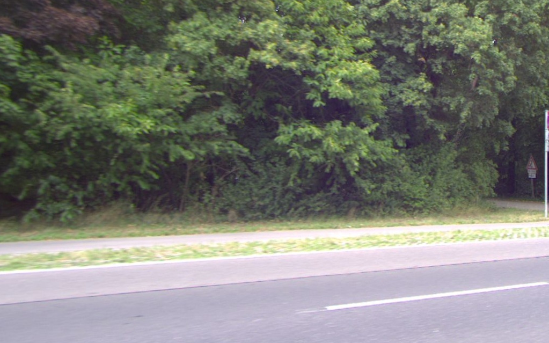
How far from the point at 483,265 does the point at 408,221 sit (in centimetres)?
672

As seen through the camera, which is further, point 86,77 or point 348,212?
point 348,212

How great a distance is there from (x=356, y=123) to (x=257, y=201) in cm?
383

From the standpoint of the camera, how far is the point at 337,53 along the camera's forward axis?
14.1 meters

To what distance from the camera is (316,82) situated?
1427 centimetres

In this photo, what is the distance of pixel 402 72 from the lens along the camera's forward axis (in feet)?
52.8

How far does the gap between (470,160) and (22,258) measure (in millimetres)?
15215

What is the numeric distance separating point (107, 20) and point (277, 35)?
4298mm

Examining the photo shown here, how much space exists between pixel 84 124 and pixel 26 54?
1.83 meters

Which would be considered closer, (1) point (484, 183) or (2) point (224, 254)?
(2) point (224, 254)

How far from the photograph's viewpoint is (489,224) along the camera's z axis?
1239 centimetres

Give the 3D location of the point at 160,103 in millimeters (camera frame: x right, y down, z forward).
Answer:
(-2755, -1626, 13683)

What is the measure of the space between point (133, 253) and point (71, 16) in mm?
6091

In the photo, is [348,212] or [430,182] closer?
[348,212]

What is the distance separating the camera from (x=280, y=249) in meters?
8.44

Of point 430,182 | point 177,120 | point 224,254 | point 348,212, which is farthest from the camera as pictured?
point 430,182

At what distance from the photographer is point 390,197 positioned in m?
15.8

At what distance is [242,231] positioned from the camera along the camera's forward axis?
38.7 ft

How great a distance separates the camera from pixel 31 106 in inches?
501

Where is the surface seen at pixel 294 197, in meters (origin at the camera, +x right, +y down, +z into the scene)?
(0.60, 0.70, 15.17)

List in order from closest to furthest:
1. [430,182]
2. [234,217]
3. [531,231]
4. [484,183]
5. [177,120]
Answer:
[531,231], [177,120], [234,217], [430,182], [484,183]

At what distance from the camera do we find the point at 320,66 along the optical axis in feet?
45.8

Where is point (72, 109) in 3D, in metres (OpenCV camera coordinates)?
(-4.13, -1.25, 11.87)
